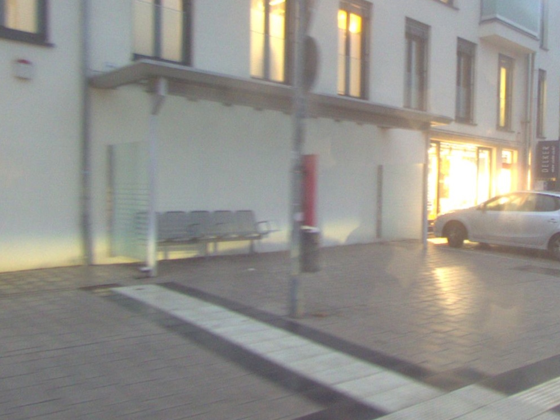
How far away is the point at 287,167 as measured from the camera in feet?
39.8

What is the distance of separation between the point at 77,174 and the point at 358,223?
6772 mm

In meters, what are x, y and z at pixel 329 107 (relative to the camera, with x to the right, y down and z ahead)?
(0.98, -1.90, 10.71)

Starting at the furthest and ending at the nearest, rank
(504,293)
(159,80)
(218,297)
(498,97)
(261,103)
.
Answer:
(498,97)
(261,103)
(159,80)
(504,293)
(218,297)

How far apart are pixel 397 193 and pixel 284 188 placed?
3.88 m

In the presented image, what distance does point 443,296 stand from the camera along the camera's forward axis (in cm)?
723

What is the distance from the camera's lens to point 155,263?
9703mm

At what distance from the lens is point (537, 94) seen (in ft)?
60.6

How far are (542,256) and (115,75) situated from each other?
9.34 metres

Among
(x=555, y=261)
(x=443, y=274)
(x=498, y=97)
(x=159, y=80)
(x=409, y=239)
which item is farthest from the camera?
(x=498, y=97)

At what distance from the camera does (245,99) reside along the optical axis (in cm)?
946

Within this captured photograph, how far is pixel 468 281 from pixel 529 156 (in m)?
12.4

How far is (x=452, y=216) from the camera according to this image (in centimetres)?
1343

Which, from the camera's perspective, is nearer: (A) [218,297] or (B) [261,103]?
(A) [218,297]

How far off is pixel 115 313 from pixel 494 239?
8396 millimetres

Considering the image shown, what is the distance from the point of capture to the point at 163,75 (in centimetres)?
822

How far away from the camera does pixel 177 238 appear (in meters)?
10.5

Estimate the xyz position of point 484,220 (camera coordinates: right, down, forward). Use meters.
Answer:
(4.86, 0.23, 12.84)

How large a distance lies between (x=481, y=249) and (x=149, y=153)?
7.57 metres

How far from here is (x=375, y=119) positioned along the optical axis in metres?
11.6

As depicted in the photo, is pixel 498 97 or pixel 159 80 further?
pixel 498 97

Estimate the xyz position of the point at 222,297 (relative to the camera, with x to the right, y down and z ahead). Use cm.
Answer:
(-67, 101, 683)

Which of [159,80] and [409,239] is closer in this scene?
[159,80]
